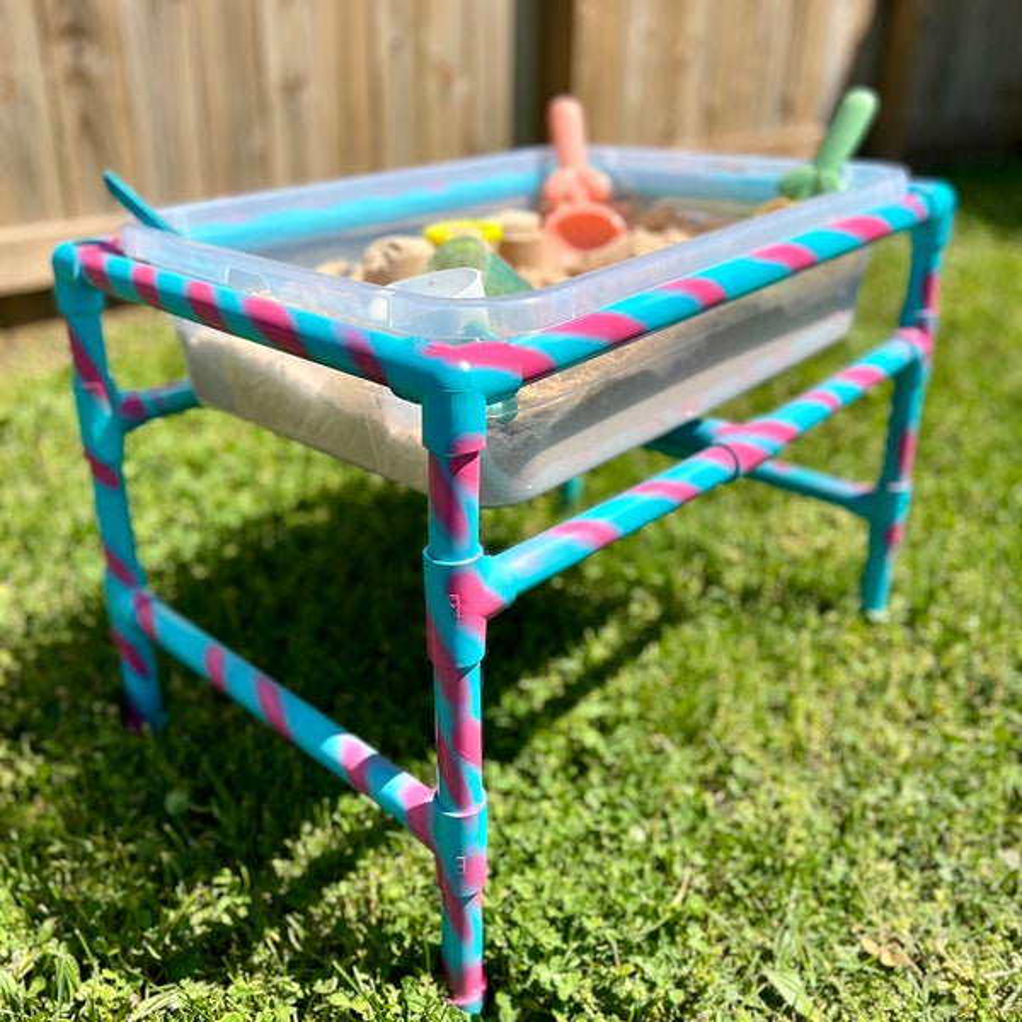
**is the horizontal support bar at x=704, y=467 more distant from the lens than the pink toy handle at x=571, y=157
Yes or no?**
No.

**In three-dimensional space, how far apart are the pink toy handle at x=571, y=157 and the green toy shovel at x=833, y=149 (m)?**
0.295 metres or so.

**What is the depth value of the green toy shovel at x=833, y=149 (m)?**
About 1.749 metres from the camera.

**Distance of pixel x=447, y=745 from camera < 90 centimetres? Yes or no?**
No.

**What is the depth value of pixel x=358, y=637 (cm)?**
Its depth is about 190.8 centimetres.

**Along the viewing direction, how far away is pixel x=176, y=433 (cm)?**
The depth is 239.1 centimetres.

